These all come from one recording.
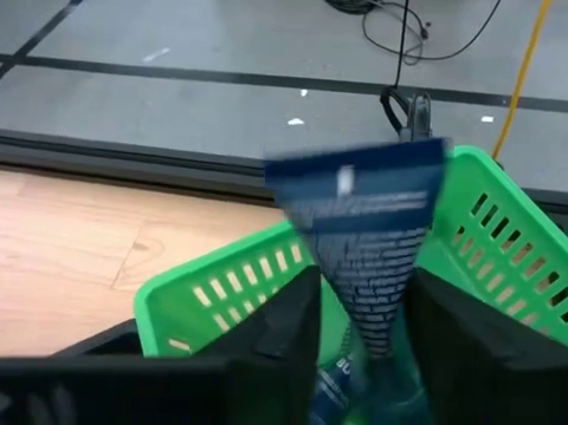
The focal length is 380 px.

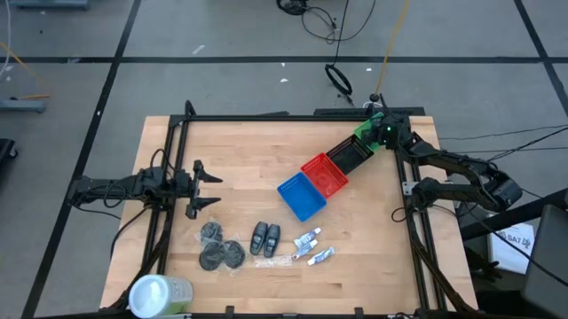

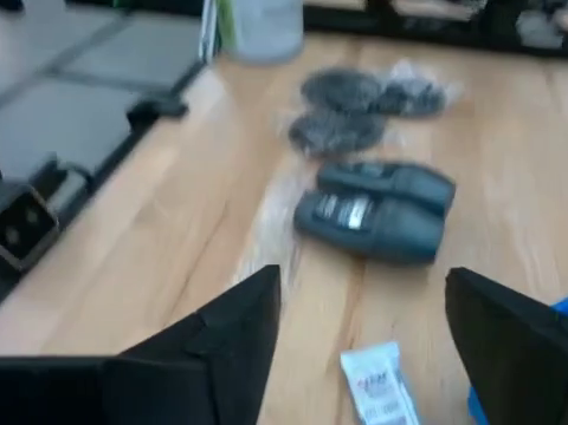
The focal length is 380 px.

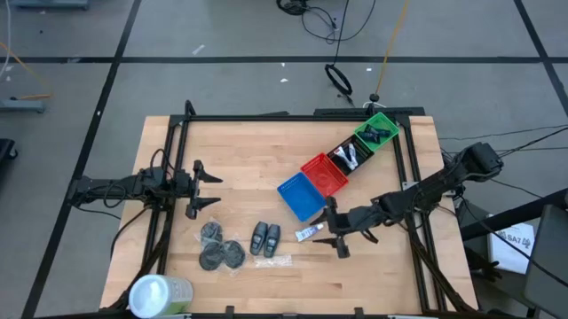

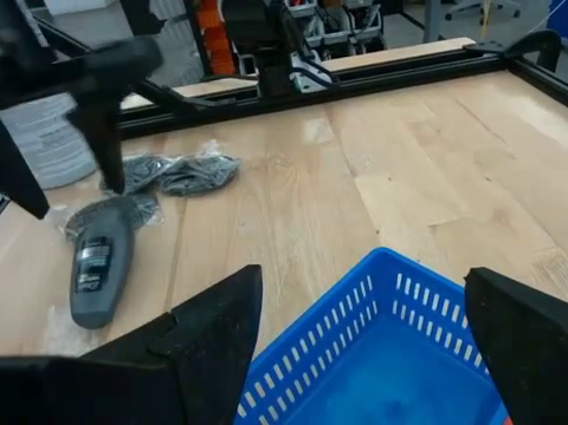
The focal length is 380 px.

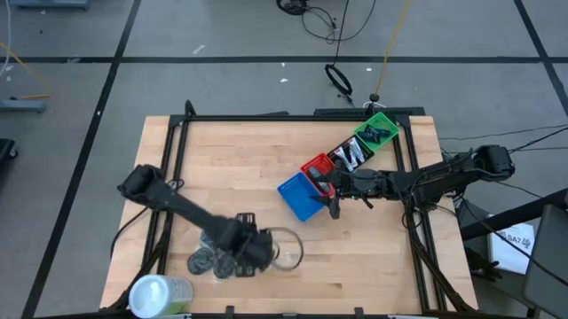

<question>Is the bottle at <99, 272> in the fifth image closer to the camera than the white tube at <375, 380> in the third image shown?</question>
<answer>No</answer>
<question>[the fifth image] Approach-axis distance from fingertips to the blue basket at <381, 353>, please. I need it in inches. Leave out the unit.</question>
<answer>4.6</answer>
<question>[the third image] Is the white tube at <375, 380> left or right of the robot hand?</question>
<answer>right</answer>
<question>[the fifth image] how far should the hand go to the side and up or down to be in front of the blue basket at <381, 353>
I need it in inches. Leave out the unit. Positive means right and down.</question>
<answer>(1.2, 5.0)</answer>
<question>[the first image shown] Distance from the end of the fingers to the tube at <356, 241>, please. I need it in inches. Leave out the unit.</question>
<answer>1.2</answer>
